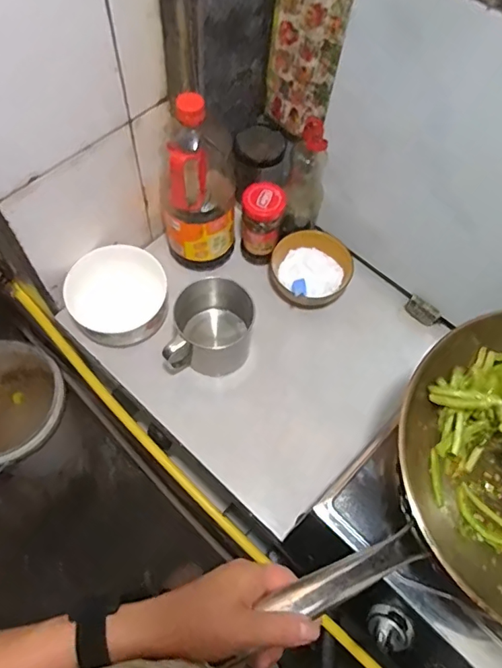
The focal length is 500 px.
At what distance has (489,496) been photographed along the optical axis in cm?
56.5

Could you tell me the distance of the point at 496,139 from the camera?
666 millimetres

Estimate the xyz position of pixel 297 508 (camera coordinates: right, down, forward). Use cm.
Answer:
(6.4, 24.3, 70.1)

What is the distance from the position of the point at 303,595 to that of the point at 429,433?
0.781ft

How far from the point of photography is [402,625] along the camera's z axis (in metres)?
0.546

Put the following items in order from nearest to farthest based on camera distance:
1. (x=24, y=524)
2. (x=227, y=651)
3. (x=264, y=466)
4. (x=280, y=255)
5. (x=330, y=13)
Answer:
(x=227, y=651) → (x=330, y=13) → (x=264, y=466) → (x=280, y=255) → (x=24, y=524)

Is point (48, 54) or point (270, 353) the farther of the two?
point (270, 353)

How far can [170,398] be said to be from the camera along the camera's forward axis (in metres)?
0.782

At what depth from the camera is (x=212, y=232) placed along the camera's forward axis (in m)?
0.752

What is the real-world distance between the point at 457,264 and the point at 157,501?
1.062 meters

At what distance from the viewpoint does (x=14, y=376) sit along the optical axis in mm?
1331

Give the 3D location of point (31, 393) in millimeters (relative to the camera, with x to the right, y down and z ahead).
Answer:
(-610, 166, 1402)

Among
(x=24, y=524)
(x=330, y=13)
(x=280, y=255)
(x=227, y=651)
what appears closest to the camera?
(x=227, y=651)

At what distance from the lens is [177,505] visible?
1.131 meters

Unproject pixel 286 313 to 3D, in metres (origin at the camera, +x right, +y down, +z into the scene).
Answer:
(0.058, -0.033, 0.820)

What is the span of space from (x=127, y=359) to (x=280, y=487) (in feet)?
0.987

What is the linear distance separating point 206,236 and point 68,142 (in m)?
0.231

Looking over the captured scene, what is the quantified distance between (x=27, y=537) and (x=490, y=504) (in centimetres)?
126.8

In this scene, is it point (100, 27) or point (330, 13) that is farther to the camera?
point (330, 13)

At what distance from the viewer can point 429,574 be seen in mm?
558

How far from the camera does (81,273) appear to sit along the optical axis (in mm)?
727

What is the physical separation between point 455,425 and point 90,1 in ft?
1.933
